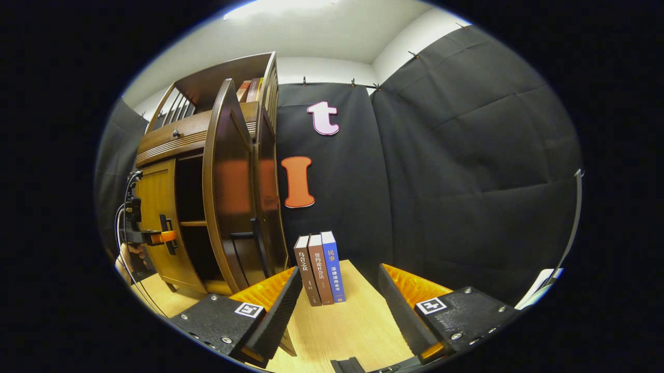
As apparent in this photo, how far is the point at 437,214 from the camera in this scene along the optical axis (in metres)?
0.722

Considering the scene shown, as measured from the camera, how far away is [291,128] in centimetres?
99.9

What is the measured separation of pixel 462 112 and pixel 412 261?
3.187 feet

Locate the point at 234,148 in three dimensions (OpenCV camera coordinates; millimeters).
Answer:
(-160, -77, 229)

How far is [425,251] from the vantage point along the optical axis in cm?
77.2

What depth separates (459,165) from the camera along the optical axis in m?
0.590

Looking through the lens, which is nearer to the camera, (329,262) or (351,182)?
(329,262)

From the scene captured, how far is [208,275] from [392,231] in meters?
1.106

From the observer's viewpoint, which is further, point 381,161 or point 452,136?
point 381,161

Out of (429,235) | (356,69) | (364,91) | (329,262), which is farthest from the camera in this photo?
(356,69)

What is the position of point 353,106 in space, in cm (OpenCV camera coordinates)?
(15.5, -71.9, 109.7)

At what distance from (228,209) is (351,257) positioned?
98.3 centimetres

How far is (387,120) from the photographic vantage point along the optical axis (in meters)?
1.048

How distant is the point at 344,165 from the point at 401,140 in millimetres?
414

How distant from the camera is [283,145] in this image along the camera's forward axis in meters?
0.980

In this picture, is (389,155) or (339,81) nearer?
(389,155)

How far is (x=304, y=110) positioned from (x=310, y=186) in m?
0.620

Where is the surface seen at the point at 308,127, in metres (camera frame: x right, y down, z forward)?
(-0.163, -0.477, 1.020)

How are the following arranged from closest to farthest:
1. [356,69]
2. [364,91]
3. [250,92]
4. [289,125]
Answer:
[250,92] < [289,125] < [364,91] < [356,69]

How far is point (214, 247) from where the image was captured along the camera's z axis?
12.3 centimetres

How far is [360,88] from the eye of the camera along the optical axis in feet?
3.745

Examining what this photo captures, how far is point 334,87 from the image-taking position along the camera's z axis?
1101 mm

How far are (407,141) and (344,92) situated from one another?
0.691 meters
